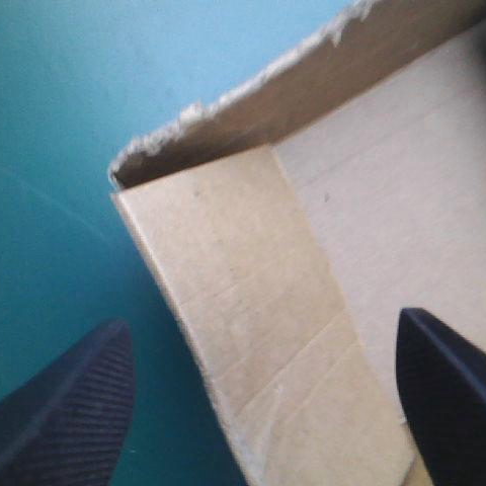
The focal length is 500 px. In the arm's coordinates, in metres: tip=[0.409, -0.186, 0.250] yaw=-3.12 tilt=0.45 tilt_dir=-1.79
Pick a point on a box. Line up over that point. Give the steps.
Box: at (382, 174)
Going straight down, the gripper lands at: (227, 296)
Error right in the picture: about 0.090 m
Error up in the picture: about 0.067 m
Picture right, in the arm's axes = (cos(yaw), sin(yaw)) = (cos(-3.12), sin(-3.12)) = (-1.000, -0.022)
Picture up, in the arm's axes = (-sin(yaw), cos(yaw)) = (0.022, -1.000)
Move = error right * picture right + error up * picture up = 0.090 * (-1.000, -0.022) + 0.067 * (0.022, -1.000) = (-0.089, -0.069) m
New position = tip + move = (0.409, -0.186) + (-0.089, -0.069) = (0.320, -0.255) m
Length of the move = sqrt((-0.089)^2 + (-0.069)^2) = 0.113 m
Already lined up (within 0.02 m)? 0.113 >= 0.02, so no
